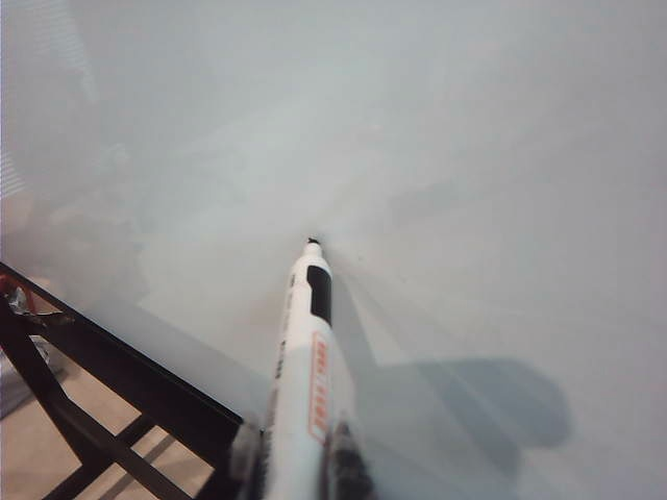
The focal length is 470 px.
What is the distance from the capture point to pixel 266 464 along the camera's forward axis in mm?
89
